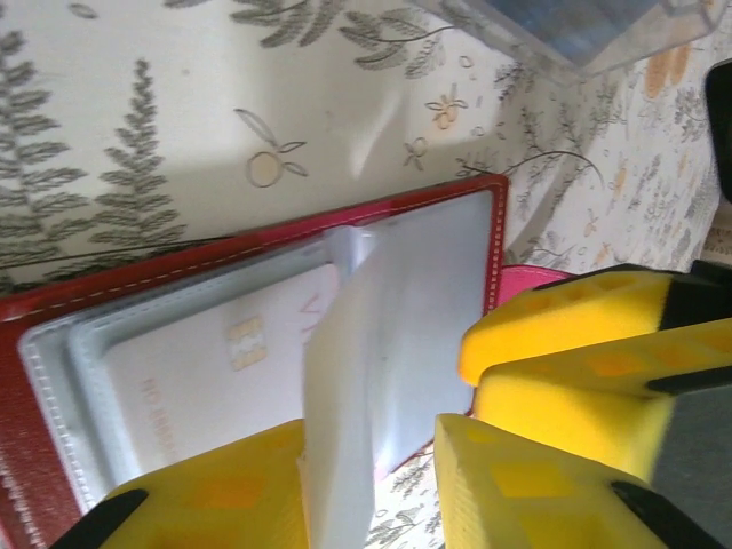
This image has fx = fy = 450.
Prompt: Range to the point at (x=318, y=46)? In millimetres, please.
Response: 99 millimetres

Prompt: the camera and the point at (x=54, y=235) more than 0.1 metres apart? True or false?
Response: False

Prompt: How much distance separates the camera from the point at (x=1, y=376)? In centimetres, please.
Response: 7.3 centimetres

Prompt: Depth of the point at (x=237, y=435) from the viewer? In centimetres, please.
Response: 10.4 centimetres

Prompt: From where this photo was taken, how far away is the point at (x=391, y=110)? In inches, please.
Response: 4.7 inches

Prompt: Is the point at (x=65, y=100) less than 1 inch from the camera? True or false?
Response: False

